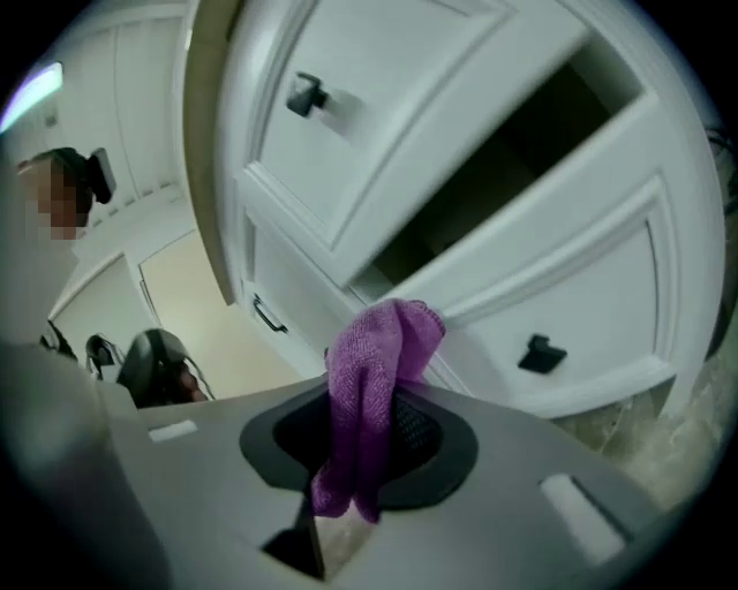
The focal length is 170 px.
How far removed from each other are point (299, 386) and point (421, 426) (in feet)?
0.206

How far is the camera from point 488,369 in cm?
14.2

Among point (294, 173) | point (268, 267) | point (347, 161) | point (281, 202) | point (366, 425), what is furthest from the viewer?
point (268, 267)

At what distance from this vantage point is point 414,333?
0.104 m

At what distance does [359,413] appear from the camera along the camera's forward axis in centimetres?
8.0

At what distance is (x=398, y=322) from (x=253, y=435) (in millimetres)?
87

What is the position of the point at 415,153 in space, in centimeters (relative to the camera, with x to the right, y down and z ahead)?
(2.8, -8.1, 8.5)

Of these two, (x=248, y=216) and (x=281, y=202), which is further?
(x=248, y=216)

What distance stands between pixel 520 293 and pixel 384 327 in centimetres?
9.0

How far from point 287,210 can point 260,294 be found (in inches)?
10.88

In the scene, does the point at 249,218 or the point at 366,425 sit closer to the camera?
the point at 366,425

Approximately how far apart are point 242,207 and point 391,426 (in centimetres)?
31.3

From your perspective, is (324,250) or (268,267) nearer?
(324,250)

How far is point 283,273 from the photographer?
25.4 cm

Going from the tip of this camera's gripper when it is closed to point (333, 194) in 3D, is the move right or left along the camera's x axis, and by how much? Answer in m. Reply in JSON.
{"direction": "left", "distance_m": 0.022}

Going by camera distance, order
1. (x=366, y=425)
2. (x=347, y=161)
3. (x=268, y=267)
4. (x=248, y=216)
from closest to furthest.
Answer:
(x=366, y=425) → (x=347, y=161) → (x=248, y=216) → (x=268, y=267)

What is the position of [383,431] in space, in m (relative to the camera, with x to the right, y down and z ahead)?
(0.008, 0.071, 0.075)

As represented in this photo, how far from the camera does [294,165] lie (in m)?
0.134

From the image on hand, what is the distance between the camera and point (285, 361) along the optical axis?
667mm

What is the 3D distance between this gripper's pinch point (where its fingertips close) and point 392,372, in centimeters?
3.0

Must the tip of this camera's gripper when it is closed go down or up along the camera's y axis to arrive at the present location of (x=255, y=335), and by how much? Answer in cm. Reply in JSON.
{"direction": "down", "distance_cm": 12.9}

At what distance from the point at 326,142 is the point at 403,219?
0.287ft

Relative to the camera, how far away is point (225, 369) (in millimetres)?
564

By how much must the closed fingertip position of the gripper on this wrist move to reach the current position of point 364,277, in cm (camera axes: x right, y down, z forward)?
(0.3, -6.9, 8.2)

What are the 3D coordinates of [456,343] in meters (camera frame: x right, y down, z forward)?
(0.080, 0.047, 0.146)

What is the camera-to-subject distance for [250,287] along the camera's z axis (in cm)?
38.4

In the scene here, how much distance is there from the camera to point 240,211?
0.223m
